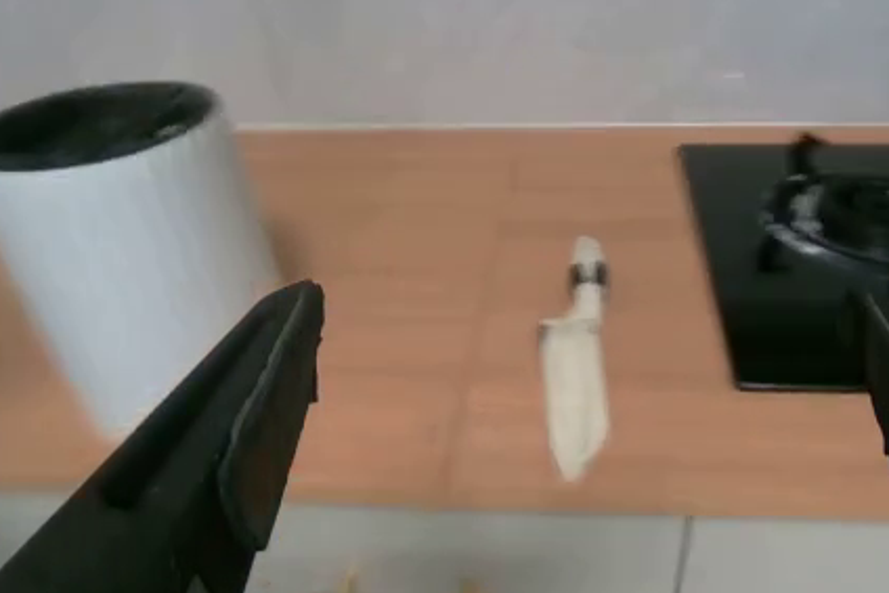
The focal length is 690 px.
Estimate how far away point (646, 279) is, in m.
0.613
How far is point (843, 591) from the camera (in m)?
0.507
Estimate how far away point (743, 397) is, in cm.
48.8
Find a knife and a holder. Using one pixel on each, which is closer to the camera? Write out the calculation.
Knife: pixel (577, 371), depth ≈ 49.3 cm
Holder: pixel (133, 239), depth ≈ 37.8 cm
Depths: 37.8 < 49.3
Closer to the camera: holder
